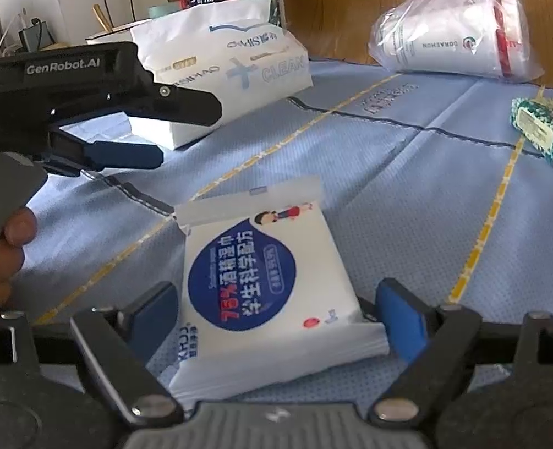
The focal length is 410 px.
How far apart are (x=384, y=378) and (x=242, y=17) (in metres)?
0.29

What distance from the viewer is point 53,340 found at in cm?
7.7

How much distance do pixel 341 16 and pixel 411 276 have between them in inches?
15.99

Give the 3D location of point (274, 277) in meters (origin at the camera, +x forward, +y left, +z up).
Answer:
(0.129, 0.001, -0.017)

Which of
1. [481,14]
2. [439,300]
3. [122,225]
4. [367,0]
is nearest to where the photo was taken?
[439,300]

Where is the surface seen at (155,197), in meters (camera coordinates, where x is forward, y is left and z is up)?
(0.231, 0.070, 0.015)

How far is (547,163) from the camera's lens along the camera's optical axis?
18.9cm

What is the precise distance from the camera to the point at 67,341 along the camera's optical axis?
0.08 meters

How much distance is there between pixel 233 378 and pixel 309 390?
22mm

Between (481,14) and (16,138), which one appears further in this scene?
(481,14)

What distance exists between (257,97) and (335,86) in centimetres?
8.1

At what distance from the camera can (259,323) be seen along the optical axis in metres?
0.12

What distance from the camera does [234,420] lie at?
57 millimetres

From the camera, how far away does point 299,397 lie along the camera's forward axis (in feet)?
0.36

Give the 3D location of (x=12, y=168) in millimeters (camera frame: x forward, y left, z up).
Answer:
(148, 113, 22)

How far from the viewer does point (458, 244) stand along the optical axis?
0.16 metres

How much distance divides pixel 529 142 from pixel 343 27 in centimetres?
31.9

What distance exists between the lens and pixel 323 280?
0.407ft

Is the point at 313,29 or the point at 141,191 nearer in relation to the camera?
the point at 141,191

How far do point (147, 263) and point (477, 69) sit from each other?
299 millimetres

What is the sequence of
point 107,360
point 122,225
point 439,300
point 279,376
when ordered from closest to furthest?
point 107,360 → point 279,376 → point 439,300 → point 122,225

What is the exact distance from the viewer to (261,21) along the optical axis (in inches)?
12.24

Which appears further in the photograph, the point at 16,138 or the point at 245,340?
the point at 16,138
